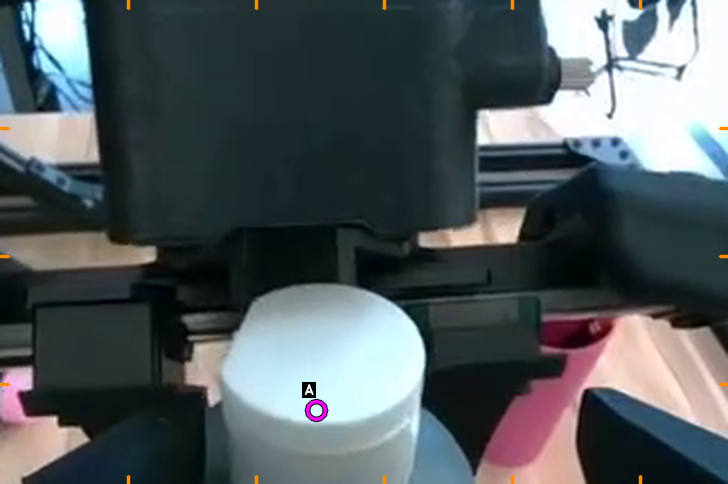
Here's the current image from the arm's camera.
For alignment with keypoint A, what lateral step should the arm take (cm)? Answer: 1.3 cm left
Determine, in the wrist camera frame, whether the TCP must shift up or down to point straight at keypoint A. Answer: Up
